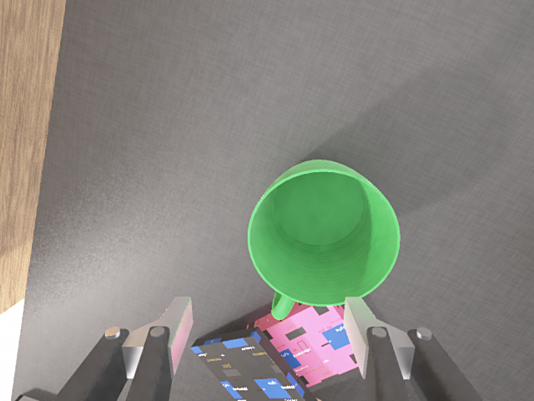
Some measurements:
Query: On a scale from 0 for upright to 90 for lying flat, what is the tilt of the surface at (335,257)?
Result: 8 degrees
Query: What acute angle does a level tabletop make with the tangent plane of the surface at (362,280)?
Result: 87 degrees
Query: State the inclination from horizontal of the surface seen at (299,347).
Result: 0 degrees
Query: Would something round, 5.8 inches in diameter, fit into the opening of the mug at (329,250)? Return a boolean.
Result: false
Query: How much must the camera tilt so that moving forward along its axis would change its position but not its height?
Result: 71 degrees
